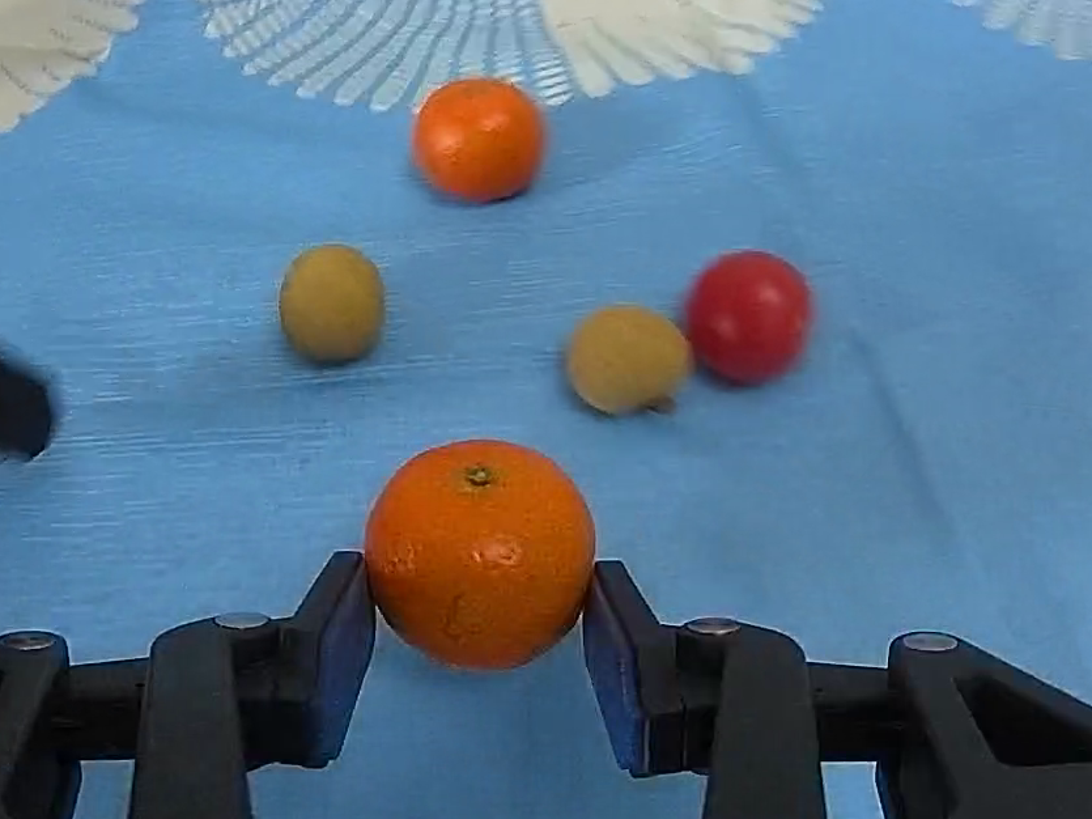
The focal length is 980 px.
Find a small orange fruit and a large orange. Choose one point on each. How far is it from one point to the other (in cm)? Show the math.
Small orange fruit: at (479, 138), depth ≈ 26.1 cm
Large orange: at (479, 534), depth ≈ 12.6 cm
Offset across the image ≈ 8.1 cm
Depth offset = 26.1 - 12.6 = 13.5 cm
Total distance = √(offset across the image² + depth offset²) = √(8.1² + 13.5²) = 15.7 cm
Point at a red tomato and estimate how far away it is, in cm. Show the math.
Pixel: (748, 309)
Edges: (686, 302), (807, 332)
Size in pixels = √((807 - 686)² + (332 - 302)²) = 125 px
True size ≈ 2.8 cm
Distance from the camera = focal length × true size / size in pixels = 980 × 2.8 / 125 = 22.0 cm
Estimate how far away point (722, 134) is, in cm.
28.5
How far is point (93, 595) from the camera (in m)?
0.19
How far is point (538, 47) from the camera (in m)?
0.33
